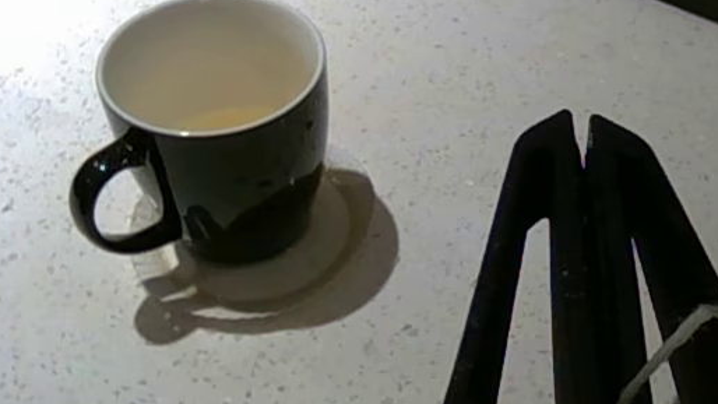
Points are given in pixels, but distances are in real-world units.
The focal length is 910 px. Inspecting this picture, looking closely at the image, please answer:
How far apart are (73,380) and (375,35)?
256 millimetres

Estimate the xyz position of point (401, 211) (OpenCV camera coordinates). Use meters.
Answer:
(0.023, 0.004, 0.450)

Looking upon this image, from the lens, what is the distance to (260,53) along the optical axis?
409mm

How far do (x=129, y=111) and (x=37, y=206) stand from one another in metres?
0.111

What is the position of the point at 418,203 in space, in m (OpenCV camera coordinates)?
(0.031, 0.000, 0.454)

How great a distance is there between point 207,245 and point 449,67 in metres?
0.183

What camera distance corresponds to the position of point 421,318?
1.348 ft

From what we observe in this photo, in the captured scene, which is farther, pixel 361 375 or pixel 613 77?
pixel 613 77

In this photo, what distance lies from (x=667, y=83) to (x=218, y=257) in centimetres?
26.9

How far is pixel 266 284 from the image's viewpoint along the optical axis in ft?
1.401

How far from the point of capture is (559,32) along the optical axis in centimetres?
53.6

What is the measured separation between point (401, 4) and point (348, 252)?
19.0cm

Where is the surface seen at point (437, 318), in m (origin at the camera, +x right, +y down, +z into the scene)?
(0.037, 0.052, 0.411)

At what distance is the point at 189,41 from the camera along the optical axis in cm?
40.9

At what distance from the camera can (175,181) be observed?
1.244 ft

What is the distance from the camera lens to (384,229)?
44.4 centimetres

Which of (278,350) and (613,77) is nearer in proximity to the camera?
(278,350)

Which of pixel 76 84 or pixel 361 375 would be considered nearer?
pixel 361 375

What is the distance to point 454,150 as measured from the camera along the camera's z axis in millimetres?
475

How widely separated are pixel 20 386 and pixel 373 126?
0.208 m

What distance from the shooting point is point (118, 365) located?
40.4cm
